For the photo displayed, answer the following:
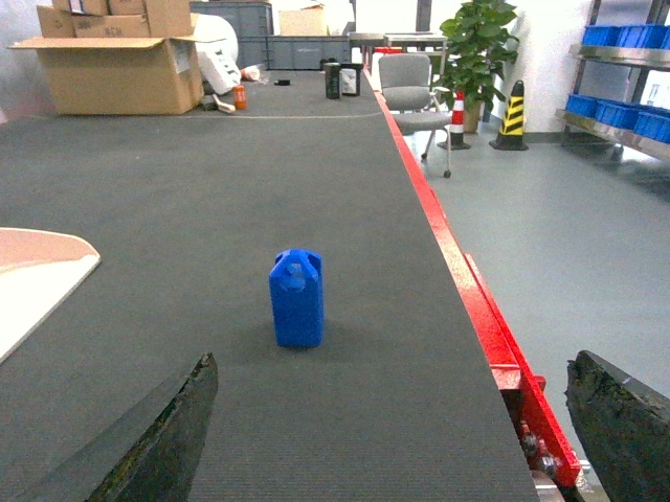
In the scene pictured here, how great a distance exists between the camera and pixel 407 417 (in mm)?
342

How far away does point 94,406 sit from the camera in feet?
1.175

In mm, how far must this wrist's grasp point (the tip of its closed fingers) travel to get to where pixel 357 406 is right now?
272

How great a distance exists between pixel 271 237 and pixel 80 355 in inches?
11.90

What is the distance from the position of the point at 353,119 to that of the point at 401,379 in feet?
3.853

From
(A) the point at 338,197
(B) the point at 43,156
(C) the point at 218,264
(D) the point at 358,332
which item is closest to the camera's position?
(D) the point at 358,332

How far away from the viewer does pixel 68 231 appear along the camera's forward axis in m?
0.665

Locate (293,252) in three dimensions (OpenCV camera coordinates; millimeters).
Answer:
(-44, -7, 388)

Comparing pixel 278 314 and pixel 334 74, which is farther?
pixel 334 74

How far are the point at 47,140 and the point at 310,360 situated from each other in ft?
3.989

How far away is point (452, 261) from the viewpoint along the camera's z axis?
57.1 centimetres

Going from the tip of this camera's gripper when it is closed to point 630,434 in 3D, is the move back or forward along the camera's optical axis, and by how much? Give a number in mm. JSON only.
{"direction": "back", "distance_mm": 25}

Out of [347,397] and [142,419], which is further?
[347,397]

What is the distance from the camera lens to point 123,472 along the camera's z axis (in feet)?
0.214

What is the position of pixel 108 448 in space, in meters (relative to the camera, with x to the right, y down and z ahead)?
(-0.038, 0.031, 0.069)

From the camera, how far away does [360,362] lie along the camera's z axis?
1.304ft

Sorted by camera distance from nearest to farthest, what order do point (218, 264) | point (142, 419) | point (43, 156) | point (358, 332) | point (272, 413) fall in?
1. point (142, 419)
2. point (272, 413)
3. point (358, 332)
4. point (218, 264)
5. point (43, 156)

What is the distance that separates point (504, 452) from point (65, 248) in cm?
57.8

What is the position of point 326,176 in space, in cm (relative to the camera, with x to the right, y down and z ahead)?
(-3.4, -17.8, 89.4)

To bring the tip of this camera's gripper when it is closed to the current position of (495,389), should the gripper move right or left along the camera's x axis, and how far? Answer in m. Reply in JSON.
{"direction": "right", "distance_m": 0.126}

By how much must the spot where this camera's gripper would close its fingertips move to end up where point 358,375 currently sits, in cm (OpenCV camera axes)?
(0.6, 8.3, 28.2)

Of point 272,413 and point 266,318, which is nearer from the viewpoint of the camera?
point 272,413

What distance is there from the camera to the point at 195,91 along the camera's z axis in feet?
5.392

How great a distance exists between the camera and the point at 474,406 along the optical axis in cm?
35.2

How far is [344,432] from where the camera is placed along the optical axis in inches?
13.06

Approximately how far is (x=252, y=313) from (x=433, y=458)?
0.245 m

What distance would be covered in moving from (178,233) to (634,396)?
2.168 ft
